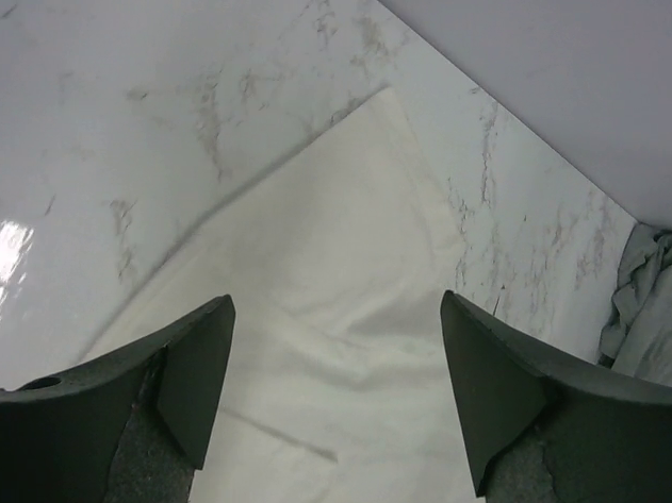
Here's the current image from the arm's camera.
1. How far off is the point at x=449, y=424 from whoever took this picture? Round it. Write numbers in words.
forty-six centimetres
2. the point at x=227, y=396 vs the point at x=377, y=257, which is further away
the point at x=377, y=257
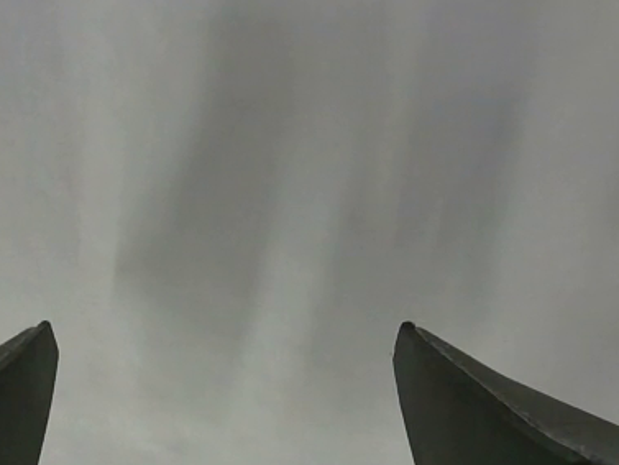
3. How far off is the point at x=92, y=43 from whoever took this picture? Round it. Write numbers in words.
fifteen centimetres
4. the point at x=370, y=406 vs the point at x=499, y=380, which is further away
the point at x=370, y=406
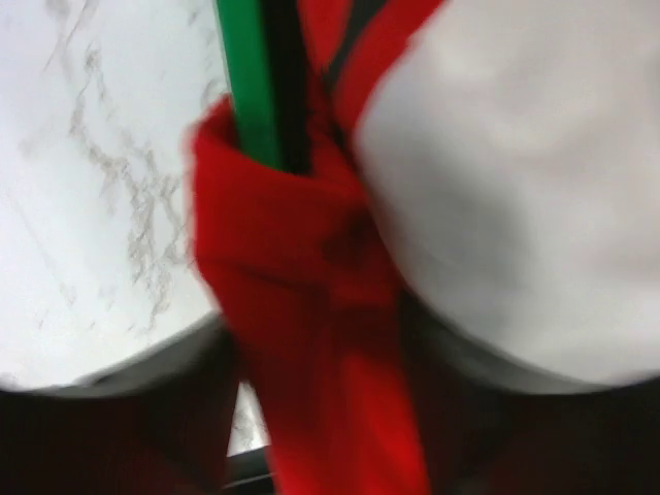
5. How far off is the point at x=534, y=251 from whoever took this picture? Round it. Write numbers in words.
fifteen centimetres
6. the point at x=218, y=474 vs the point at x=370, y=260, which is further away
the point at x=370, y=260
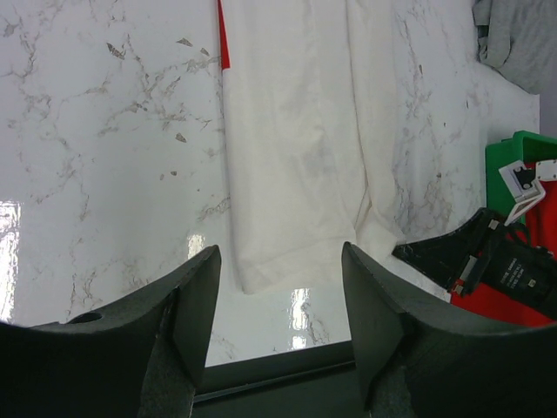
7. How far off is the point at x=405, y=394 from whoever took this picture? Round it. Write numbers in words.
seven centimetres
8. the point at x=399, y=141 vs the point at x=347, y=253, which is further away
the point at x=399, y=141
